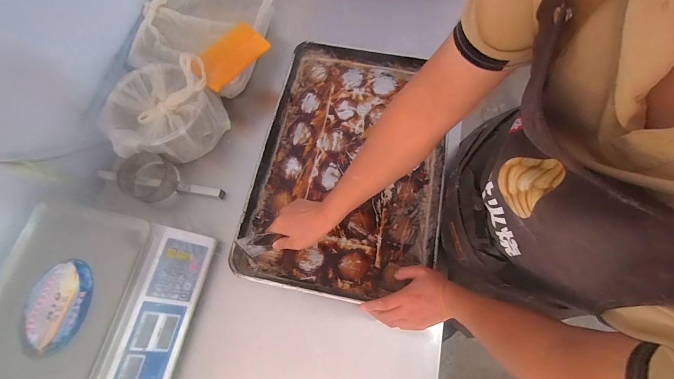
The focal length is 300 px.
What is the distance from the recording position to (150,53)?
0.697 m

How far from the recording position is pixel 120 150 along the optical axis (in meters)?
0.598

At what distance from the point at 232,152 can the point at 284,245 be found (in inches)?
11.86

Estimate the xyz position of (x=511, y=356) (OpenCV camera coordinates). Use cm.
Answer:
(18.8, 18.0, 31.9)

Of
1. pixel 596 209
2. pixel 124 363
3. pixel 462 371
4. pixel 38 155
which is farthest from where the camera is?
pixel 462 371

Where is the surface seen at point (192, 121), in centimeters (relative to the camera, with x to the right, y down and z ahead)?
(-29.5, -13.9, 60.6)

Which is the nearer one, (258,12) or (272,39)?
(258,12)

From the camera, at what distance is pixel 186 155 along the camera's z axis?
2.171 ft

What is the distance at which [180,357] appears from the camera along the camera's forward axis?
22.41 inches

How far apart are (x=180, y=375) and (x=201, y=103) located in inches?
21.07

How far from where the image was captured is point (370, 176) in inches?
18.72

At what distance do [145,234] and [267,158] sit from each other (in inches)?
11.26

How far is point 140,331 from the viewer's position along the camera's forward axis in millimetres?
520

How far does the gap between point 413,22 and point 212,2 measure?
68.8 cm

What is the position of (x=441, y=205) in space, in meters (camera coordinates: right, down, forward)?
(0.216, 0.033, 0.615)

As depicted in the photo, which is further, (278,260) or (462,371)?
(462,371)

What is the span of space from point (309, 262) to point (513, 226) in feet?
1.329

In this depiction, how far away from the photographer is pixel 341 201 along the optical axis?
50.9 cm

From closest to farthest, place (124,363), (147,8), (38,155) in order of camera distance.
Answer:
(124,363) → (38,155) → (147,8)

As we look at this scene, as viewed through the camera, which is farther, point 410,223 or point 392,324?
point 410,223

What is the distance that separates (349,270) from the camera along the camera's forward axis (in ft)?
2.051

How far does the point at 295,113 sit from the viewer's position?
0.746 metres

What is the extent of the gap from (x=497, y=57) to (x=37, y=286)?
2.548 feet
